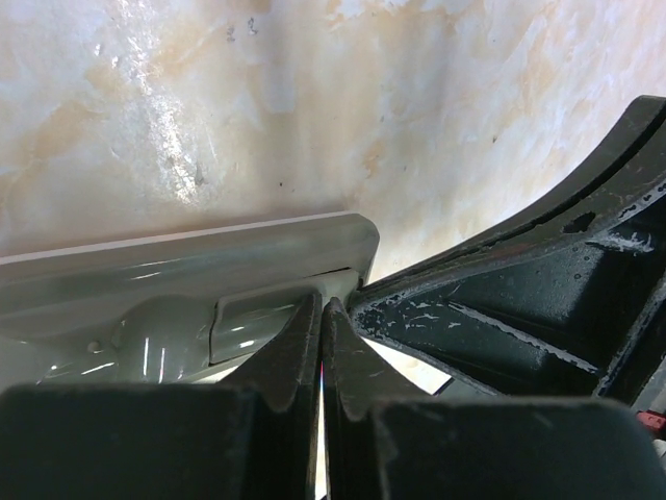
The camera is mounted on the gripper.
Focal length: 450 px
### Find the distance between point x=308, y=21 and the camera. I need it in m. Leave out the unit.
0.135

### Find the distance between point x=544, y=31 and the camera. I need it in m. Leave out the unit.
0.234

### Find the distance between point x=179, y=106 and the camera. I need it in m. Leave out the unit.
0.118

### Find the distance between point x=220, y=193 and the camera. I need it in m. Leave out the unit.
0.137

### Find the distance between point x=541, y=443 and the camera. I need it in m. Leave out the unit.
0.032

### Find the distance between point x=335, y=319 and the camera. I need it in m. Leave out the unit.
0.118

